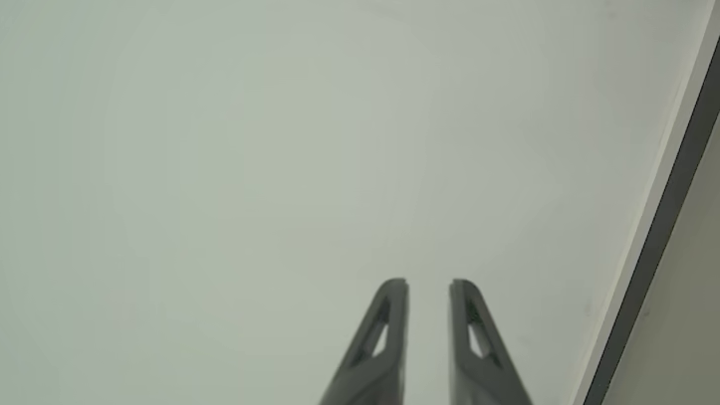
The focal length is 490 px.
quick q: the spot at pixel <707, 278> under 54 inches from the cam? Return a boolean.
true
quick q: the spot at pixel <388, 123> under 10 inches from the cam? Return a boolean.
false
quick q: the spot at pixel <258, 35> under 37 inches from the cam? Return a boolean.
true
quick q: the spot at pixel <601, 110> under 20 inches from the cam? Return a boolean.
false
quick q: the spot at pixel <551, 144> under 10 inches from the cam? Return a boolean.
false
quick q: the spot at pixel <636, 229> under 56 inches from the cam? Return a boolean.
true
